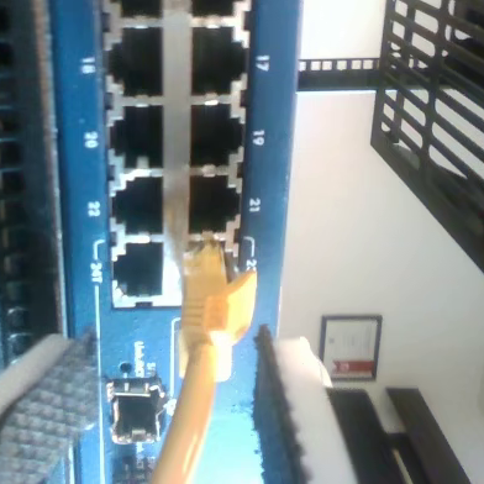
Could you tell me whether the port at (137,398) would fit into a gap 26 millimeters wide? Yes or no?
Yes

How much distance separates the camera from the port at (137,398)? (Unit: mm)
Approximately 162 millimeters

